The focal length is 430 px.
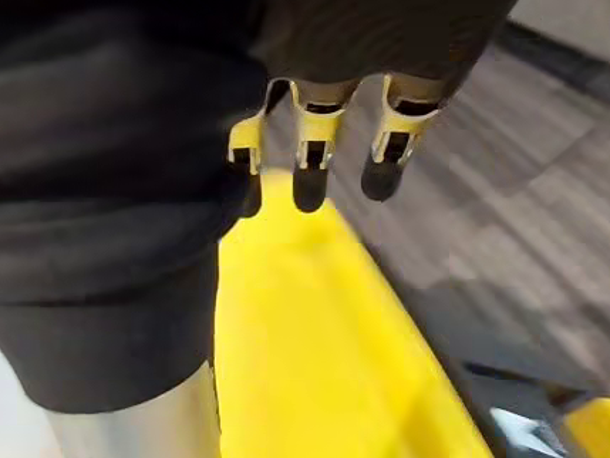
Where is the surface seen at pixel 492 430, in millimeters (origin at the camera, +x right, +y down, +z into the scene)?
(67, 72, 154)

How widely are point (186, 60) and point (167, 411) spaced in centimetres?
4.4

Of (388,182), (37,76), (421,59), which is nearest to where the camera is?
(37,76)

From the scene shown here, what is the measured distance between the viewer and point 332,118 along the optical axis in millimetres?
155

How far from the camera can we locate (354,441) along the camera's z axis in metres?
0.17

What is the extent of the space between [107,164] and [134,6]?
0.048ft

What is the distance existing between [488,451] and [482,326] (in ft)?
1.63

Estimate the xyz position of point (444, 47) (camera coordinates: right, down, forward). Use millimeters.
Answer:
(23, -30, 80)

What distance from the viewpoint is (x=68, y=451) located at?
0.05m

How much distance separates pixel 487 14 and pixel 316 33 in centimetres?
2.7

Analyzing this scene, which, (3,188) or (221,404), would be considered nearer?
(3,188)

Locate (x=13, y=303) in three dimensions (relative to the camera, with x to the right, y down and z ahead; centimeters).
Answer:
(-3.3, 0.8, 4.5)

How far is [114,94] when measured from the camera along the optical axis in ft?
0.14

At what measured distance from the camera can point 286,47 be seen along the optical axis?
67mm

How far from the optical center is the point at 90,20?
0.04 metres

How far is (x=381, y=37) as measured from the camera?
72 mm

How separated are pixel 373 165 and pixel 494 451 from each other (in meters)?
0.11

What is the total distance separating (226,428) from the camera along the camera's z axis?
0.20m

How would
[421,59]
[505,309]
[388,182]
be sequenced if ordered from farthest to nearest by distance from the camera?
[505,309], [388,182], [421,59]

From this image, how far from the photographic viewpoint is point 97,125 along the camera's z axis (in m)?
0.04

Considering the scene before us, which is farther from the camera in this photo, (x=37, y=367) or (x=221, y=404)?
(x=221, y=404)

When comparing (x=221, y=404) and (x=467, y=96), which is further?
(x=467, y=96)

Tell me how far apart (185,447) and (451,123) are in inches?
30.67
